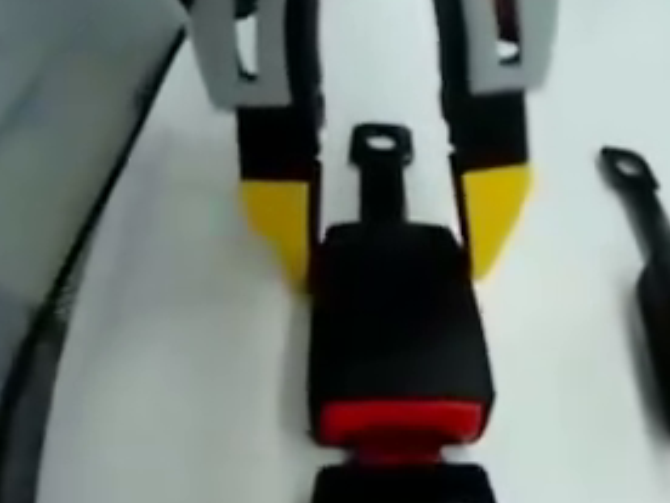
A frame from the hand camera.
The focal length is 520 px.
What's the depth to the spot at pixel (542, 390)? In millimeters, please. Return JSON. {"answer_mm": 158}
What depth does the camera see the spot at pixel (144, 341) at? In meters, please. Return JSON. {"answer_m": 0.174}
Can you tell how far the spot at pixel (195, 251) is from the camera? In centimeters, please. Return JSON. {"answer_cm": 20.0}
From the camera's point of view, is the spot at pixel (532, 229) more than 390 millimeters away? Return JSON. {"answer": false}
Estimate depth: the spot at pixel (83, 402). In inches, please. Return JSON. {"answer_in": 6.2}
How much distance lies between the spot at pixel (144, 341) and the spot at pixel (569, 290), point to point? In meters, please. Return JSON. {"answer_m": 0.161}
